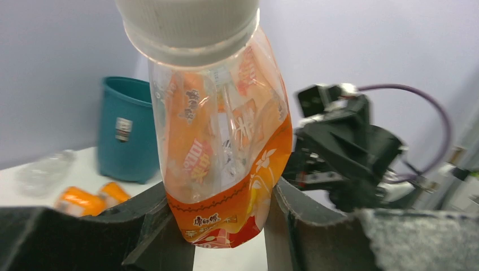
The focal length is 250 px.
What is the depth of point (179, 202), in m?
0.08
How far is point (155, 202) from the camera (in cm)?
8.2
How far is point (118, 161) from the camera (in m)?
0.69
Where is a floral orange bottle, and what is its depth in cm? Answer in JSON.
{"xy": [220, 99], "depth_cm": 7.3}
